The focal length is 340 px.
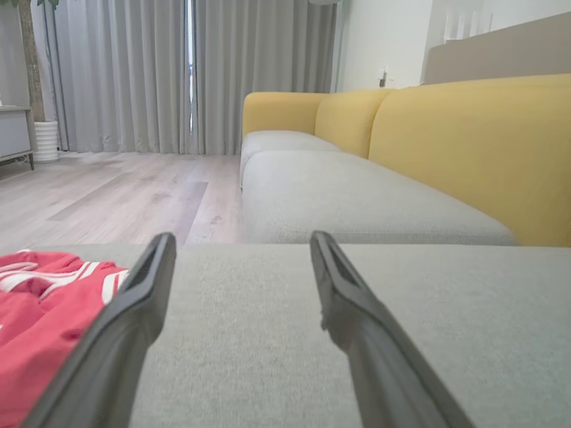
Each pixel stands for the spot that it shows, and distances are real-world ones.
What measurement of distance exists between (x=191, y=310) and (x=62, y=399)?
11.29 inches

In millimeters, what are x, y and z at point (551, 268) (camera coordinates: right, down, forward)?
(358, 74, 495)

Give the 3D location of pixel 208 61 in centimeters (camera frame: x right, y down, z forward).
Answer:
(-80.3, -159.4, 346.1)

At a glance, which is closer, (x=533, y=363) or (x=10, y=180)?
(x=533, y=363)

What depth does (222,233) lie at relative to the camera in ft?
5.041

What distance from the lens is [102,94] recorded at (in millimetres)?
3377

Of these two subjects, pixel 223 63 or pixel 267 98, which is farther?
pixel 223 63

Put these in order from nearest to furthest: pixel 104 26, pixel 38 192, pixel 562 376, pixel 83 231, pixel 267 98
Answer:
pixel 562 376
pixel 83 231
pixel 38 192
pixel 267 98
pixel 104 26

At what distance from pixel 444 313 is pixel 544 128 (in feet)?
2.168

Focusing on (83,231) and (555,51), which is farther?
(83,231)

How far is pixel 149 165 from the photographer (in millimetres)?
2914

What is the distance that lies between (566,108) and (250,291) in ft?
2.585

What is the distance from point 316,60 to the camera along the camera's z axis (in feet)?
11.912

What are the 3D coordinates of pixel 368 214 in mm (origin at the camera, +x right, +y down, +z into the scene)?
(179, 1, 770)

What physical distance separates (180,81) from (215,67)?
0.404m

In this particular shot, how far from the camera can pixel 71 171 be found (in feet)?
8.403

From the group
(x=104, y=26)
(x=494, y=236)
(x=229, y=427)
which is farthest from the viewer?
(x=104, y=26)

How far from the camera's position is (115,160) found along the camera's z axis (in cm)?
307.6

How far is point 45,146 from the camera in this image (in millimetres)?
2743

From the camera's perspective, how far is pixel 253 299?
351 mm

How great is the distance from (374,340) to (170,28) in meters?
3.947

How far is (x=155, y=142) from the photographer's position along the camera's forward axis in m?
3.613

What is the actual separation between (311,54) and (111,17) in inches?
81.51
